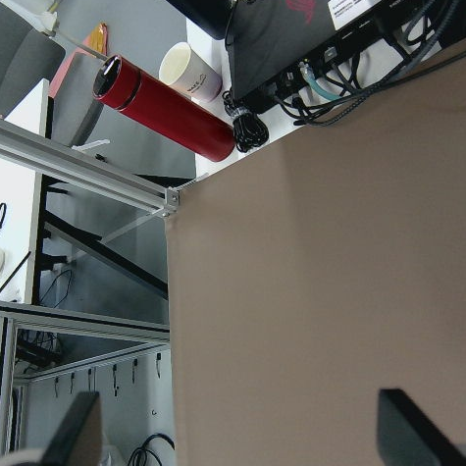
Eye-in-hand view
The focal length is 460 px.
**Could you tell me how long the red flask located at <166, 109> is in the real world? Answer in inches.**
That's around 9.3 in.

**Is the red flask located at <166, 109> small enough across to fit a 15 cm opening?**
yes

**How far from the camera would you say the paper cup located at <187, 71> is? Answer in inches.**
29.6 in or so.

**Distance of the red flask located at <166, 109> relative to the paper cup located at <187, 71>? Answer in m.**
It comes to 0.124 m.

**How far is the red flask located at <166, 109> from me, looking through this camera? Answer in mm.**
Its depth is about 669 mm.

